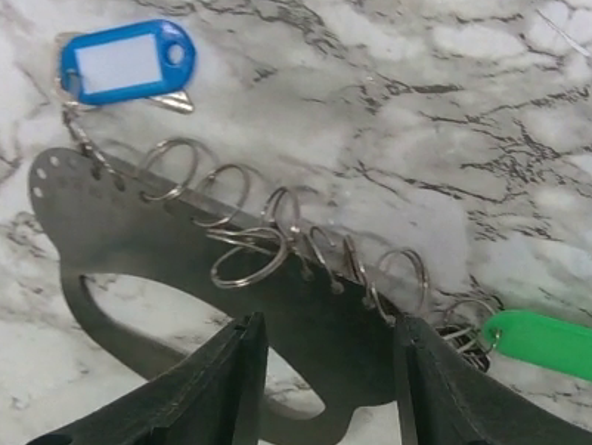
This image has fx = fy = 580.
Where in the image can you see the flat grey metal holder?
(169,238)
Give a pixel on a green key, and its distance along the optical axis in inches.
(569,346), 6.3 inches
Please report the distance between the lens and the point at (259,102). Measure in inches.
7.2
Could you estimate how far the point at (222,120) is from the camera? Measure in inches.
7.4
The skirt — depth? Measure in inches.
Can't see any skirt
